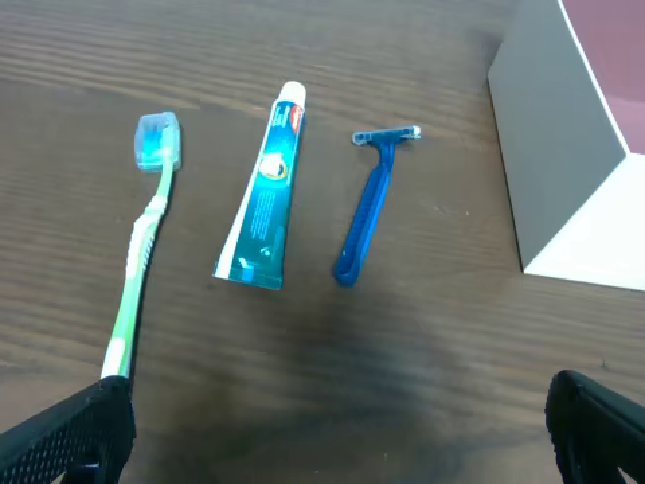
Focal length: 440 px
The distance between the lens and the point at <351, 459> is 18.2 cm.
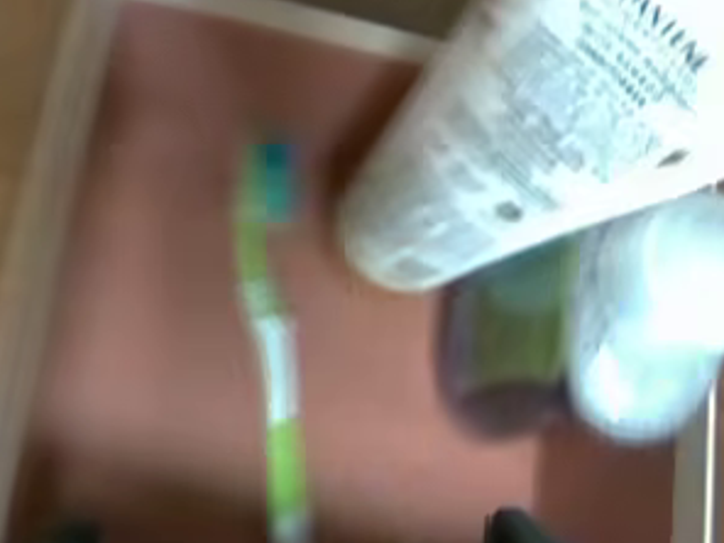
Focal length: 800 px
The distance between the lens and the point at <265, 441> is 28.5 cm.
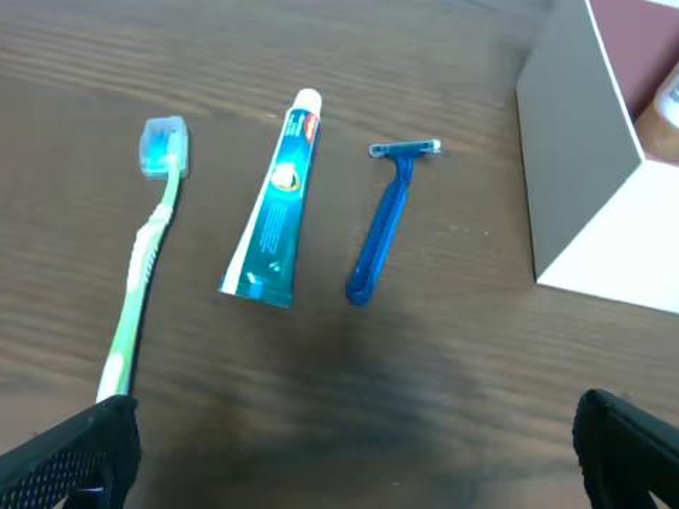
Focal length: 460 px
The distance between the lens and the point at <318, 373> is 20.7 cm.
